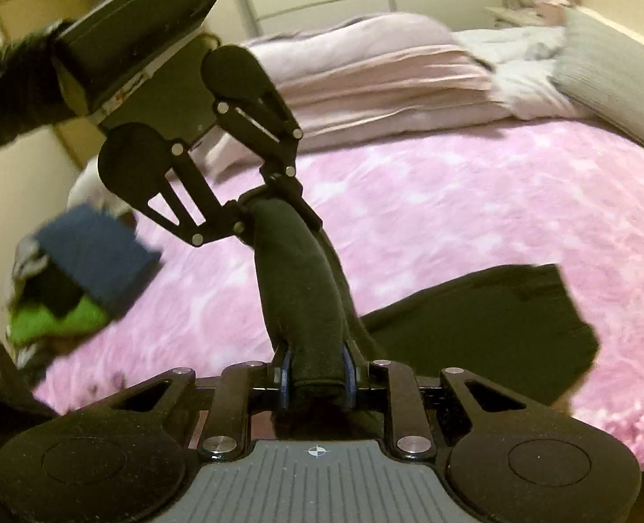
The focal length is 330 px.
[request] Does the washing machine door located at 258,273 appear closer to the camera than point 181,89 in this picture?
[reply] This photo doesn't show any washing machine door.
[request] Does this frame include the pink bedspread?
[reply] Yep
